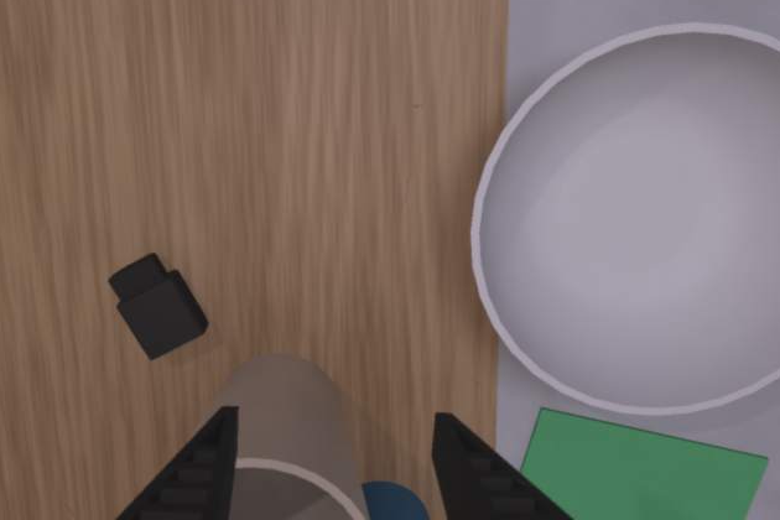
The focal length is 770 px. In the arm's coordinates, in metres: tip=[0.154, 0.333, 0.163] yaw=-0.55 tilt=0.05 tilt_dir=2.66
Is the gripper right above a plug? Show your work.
Plug: pixel (157, 306)
Going straight down, the gripper lands at: (336, 214)
Gap right in the image ≈ -0.069 m
Gap up in the image ≈ -0.038 m
Image right, in the arm's axes = (cos(yaw), sin(yaw)) = (cos(-0.55), sin(-0.55)) = (0.853, -0.523)
Image up, in the arm's axes = (-sin(yaw), cos(yaw)) = (0.523, 0.853)
Move = gap right · image right + gap up · image up = -0.069 · (0.853, -0.523) + (-0.038) · (0.523, 0.853) = (-0.079, 0.004) m
Goal = tip + move = (0.154, 0.333) + (-0.079, 0.004) = (0.075, 0.337) m
Length of the move = √((-0.079)² + 0.004²) = 0.079 m
Lined up (within 0.02 m)? 0.079 ≥ 0.02, so no
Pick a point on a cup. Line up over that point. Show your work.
Cup: pixel (289, 440)
Going straight down, the gripper lands at: (336, 214)
Gap right in the image ≈ -0.012 m
Gap up in the image ≈ -0.053 m
Image right, in the arm's axes = (cos(yaw), sin(yaw)) = (cos(-0.55), sin(-0.55)) = (0.853, -0.523)
Image up, in the arm's axes = (-sin(yaw), cos(yaw)) = (0.523, 0.853)
Move = gap right · image right + gap up · image up = -0.012 · (0.853, -0.523) + (-0.053) · (0.523, 0.853) = (-0.038, -0.039) m
Goal = tip + move = (0.154, 0.333) + (-0.038, -0.039) = (0.116, 0.294) m
Length of the move = √((-0.038)² + (-0.039)²) = 0.054 m
Lined up before the move (within 0.02 m)? 0.054 ≥ 0.02, so no
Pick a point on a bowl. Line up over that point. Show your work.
Bowl: pixel (667, 219)
Going straight down, the gripper lands at: (336, 214)
Gap right in the image ≈ 0.132 m
Gap up in the image ≈ 0.006 m
Image right, in the arm's axes = (cos(yaw), sin(yaw)) = (cos(-0.55), sin(-0.55)) = (0.853, -0.523)
Image up, in the arm's axes = (-sin(yaw), cos(yaw)) = (0.523, 0.853)
Move = gap right · image right + gap up · image up = 0.132 · (0.853, -0.523) + 0.006 · (0.523, 0.853) = (0.116, -0.064) m
Goal = tip + move = (0.154, 0.333) + (0.116, -0.064) = (0.270, 0.269) m
Length of the move = √(0.116² + (-0.064)²) = 0.132 m
Lined up before the move (within 0.02 m)? 0.132 ≥ 0.02, so no
